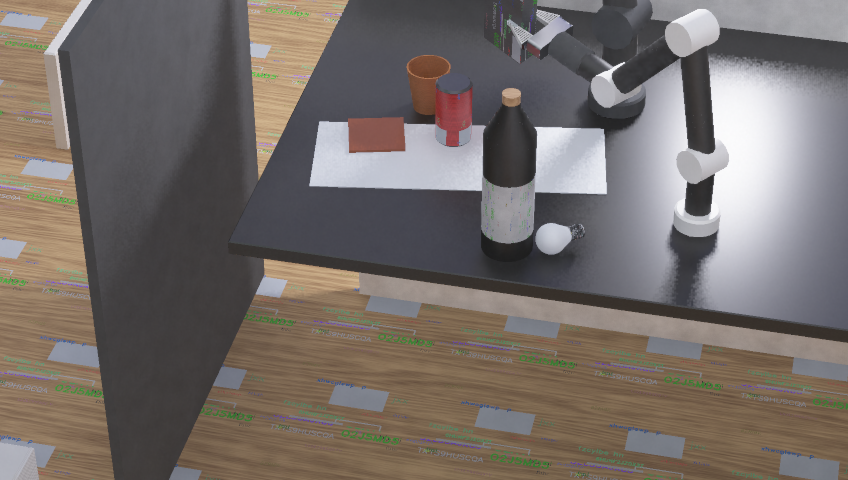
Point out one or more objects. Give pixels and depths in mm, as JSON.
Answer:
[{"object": "can", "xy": [453, 110], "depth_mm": 3600}, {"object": "tile", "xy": [376, 135], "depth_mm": 3675}]

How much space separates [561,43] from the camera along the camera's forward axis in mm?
3557

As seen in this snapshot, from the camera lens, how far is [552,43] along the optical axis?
356.4cm

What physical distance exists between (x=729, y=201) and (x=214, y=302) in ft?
4.127

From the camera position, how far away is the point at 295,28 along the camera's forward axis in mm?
5516

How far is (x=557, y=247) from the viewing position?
11.087ft

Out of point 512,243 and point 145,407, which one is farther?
point 145,407

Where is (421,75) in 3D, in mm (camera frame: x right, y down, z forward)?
(-5, -306, 3753)

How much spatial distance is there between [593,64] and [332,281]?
1.295 m

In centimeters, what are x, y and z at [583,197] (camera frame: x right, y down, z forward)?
(27.9, -7.4, 353.6)

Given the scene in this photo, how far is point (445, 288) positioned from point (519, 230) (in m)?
1.201

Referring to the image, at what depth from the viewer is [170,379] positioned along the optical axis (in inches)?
159.58

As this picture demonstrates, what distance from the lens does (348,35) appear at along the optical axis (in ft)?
12.981

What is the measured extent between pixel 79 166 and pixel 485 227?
2.267 ft

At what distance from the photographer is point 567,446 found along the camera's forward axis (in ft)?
13.830

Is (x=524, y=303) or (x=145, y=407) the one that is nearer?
(x=145, y=407)

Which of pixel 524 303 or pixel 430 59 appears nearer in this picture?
pixel 430 59

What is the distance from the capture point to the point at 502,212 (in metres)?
3.330
